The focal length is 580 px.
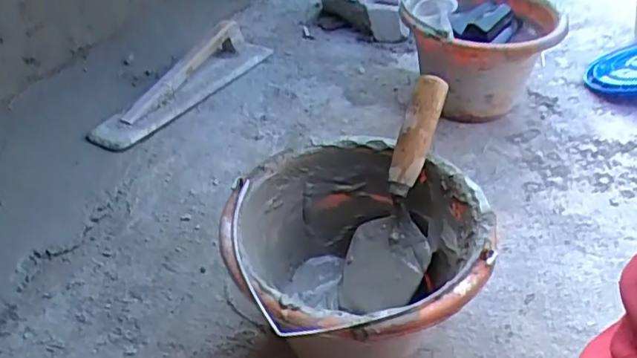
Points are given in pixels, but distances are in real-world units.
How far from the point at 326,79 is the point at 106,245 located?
0.55 metres

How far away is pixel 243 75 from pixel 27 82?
15.23 inches

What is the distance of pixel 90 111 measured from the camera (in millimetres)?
991

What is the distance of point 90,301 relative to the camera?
68.3 centimetres

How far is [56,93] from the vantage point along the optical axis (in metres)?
1.04

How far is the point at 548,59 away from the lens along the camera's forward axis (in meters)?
1.04

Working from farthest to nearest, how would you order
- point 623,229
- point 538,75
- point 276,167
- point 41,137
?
1. point 538,75
2. point 41,137
3. point 623,229
4. point 276,167

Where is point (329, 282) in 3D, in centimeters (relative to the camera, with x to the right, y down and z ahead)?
(1.2, 11.8, 66.2)

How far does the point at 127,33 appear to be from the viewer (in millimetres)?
1130

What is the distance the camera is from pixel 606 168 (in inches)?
33.70

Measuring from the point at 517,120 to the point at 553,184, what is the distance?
0.15m

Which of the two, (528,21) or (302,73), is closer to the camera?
(528,21)

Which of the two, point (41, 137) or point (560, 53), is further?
point (560, 53)

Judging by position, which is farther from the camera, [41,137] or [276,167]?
[41,137]

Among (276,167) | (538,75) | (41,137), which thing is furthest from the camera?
(538,75)

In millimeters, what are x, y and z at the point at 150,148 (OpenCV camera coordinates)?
(-268, -48, 926)

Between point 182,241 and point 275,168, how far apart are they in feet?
0.74

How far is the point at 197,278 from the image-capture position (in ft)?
2.31

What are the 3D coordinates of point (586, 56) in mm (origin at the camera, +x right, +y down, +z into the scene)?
(535, -244, 1161)

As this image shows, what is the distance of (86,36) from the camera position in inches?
44.35

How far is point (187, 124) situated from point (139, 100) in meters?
0.11

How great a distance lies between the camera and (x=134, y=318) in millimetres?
662

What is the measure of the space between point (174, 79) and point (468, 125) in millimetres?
506
